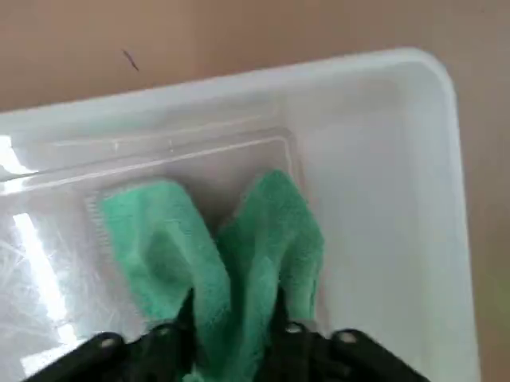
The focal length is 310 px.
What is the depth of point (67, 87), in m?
0.15
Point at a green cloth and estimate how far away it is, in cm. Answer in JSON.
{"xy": [269, 246], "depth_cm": 13.3}
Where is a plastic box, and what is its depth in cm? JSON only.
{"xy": [362, 127], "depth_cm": 19.3}
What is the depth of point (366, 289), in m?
0.21
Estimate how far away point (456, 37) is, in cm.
19.9
